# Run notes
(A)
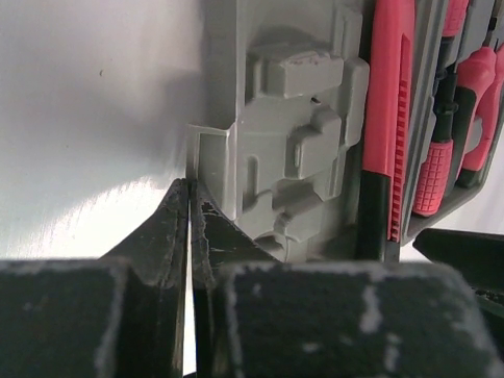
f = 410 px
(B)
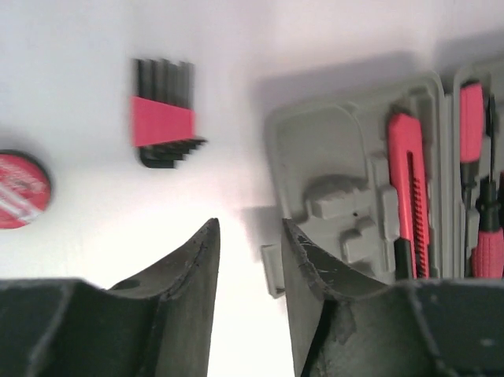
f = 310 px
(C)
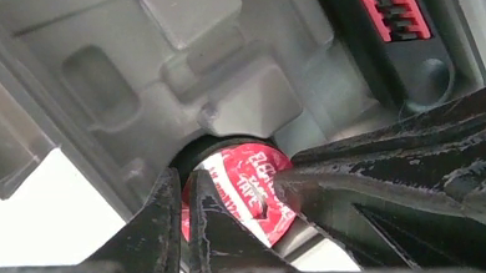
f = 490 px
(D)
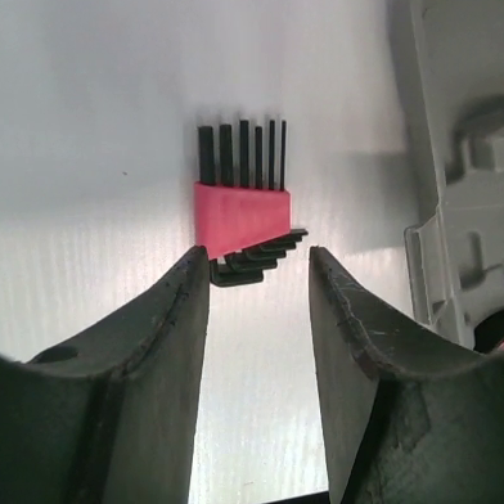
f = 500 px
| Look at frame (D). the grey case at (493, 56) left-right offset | right 9.0 cm |
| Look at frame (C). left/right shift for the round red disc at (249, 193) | right 2.0 cm |
